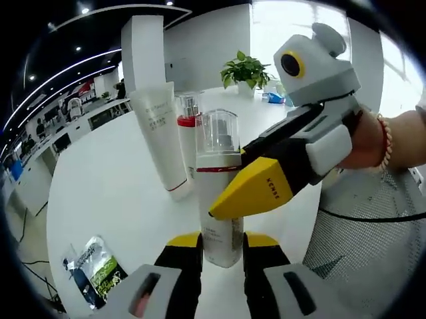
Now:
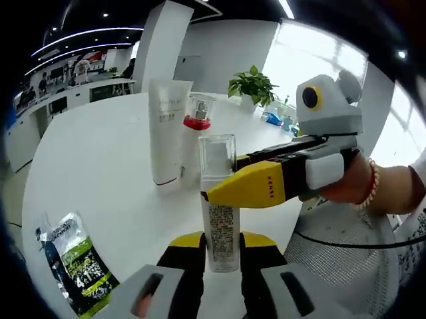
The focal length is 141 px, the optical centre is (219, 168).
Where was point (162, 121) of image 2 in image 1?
[155, 128]
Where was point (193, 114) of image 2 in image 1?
[185, 113]
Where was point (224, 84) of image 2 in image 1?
[217, 77]
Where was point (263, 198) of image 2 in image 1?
moved
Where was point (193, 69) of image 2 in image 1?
[183, 71]
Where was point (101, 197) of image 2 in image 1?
[119, 216]
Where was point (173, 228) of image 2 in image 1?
[193, 231]
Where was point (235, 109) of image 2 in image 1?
[234, 98]
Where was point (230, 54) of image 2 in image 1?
[214, 47]
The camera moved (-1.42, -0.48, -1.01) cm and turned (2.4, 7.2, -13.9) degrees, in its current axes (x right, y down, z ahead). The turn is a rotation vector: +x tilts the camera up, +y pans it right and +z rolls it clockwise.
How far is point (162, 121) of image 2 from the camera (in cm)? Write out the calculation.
Same point in image 1: (155, 128)
Lens distortion: too large to triangulate
Depth ≈ 15.3 cm
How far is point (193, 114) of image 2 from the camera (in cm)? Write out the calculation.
Same point in image 1: (185, 113)
Lens distortion: too large to triangulate
Depth ≈ 19.6 cm
